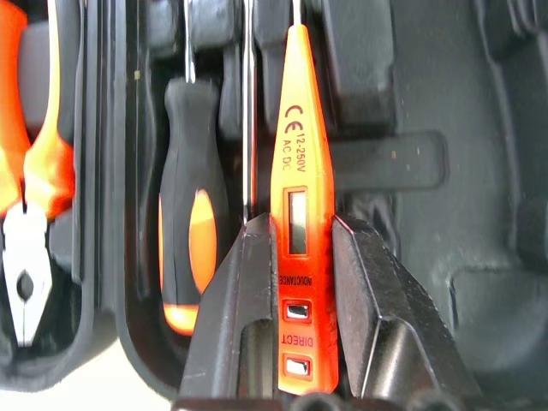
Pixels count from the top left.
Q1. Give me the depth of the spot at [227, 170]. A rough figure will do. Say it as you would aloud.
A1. Twelve centimetres

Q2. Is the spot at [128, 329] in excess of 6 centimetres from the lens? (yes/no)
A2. Yes

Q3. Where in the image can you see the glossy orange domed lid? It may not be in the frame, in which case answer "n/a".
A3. n/a

